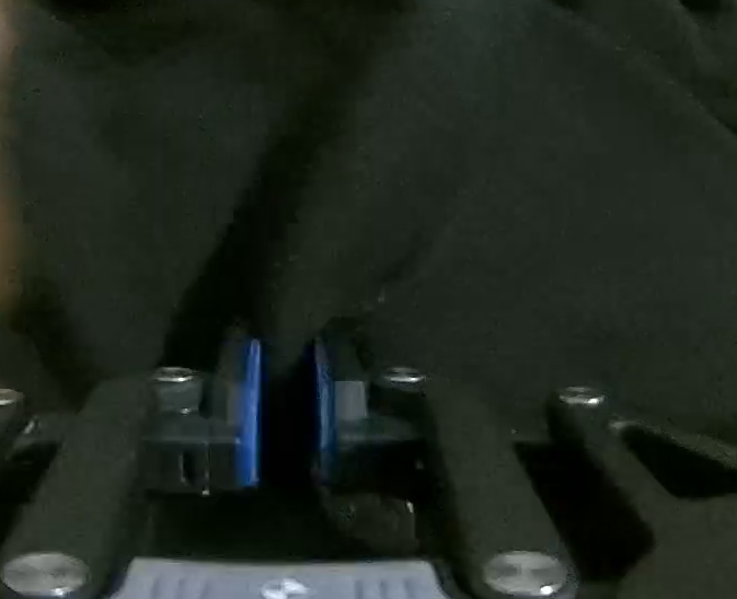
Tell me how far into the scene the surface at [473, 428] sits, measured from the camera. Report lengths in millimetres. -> The surface at [473, 428] sits about 95 millimetres away.
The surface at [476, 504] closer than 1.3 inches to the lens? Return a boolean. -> false
